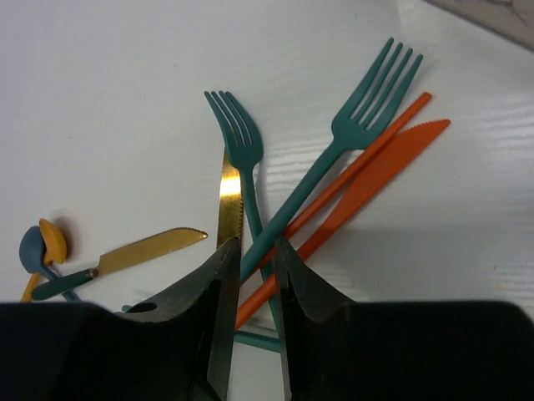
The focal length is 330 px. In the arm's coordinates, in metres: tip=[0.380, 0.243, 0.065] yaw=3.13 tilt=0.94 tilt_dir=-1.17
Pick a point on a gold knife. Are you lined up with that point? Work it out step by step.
Gold knife: pixel (173, 240)
Going straight down, the gripper lands at: (276, 239)
Offset right in the picture ~ -0.087 m
Offset up in the picture ~ -0.008 m
Picture right, in the arm's axes = (cos(yaw), sin(yaw)) = (cos(3.13), sin(3.13)) = (-1.000, 0.012)
Picture up, in the arm's axes = (-sin(yaw), cos(yaw)) = (-0.012, -1.000)
Move = offset right * picture right + offset up * picture up = -0.087 * (-1.000, 0.012) + (-0.008) * (-0.012, -1.000) = (0.087, 0.007) m
New position = tip + move = (0.380, 0.243) + (0.087, 0.007) = (0.467, 0.250) m
Distance to move = sqrt(0.087**2 + 0.007**2) = 0.087 m
Lined up (within 0.02 m)? 0.087 >= 0.02, so no
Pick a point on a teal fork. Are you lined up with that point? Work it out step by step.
Teal fork: pixel (359, 123)
Going straight down, the gripper lands at: (276, 239)
Offset right in the picture ~ 0.037 m
Offset up in the picture ~ 0.056 m
Picture right, in the arm's axes = (cos(yaw), sin(yaw)) = (cos(3.13), sin(3.13)) = (-1.000, 0.012)
Picture up, in the arm's axes = (-sin(yaw), cos(yaw)) = (-0.012, -1.000)
Move = offset right * picture right + offset up * picture up = 0.037 * (-1.000, 0.012) + 0.056 * (-0.012, -1.000) = (-0.038, -0.056) m
New position = tip + move = (0.380, 0.243) + (-0.038, -0.056) = (0.342, 0.187) m
Distance to move = sqrt((-0.038)**2 + (-0.056)**2) = 0.068 m
Lined up (within 0.02 m)? 0.068 >= 0.02, so no
